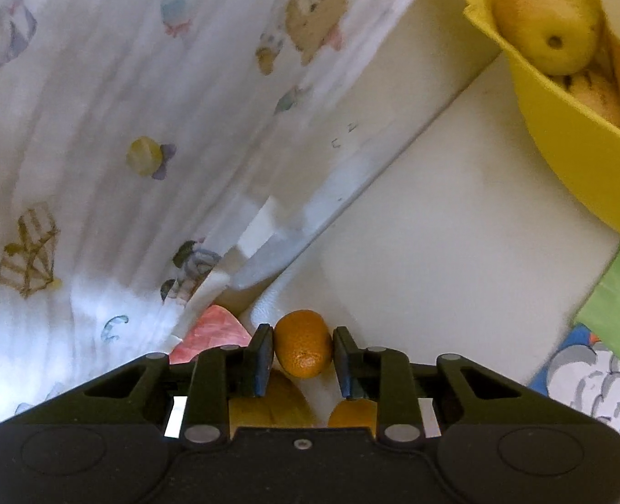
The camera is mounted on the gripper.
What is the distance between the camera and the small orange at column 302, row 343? 134 mm.
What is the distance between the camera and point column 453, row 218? 172 mm.
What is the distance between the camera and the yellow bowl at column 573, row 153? 101 mm.
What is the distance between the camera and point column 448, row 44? 169 mm.
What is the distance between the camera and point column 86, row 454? 42 mm.
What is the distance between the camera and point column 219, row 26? 81 mm.
